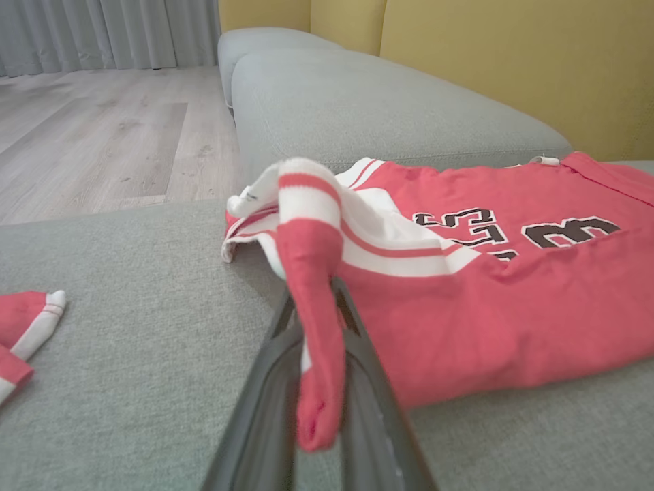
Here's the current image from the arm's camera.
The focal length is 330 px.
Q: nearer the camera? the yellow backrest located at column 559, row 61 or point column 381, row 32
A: the yellow backrest located at column 559, row 61
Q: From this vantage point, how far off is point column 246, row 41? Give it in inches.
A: 61.4in
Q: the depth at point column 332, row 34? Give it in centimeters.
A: 190.3cm
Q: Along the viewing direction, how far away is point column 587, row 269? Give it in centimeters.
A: 19.6cm
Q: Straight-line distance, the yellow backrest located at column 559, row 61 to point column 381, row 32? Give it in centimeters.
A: 94.0cm
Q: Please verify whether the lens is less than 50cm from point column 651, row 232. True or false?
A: true
